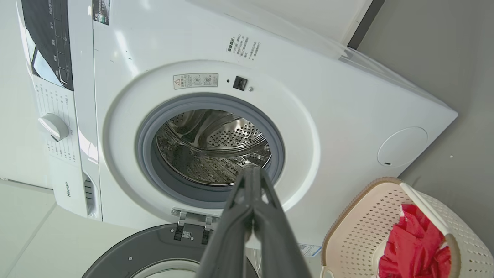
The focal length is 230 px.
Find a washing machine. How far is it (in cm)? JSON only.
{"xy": [193, 90], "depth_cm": 42.2}
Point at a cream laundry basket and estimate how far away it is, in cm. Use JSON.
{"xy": [359, 232], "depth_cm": 57.3}
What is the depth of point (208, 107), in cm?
44.2
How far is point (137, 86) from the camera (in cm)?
40.6
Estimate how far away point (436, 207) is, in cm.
37.5
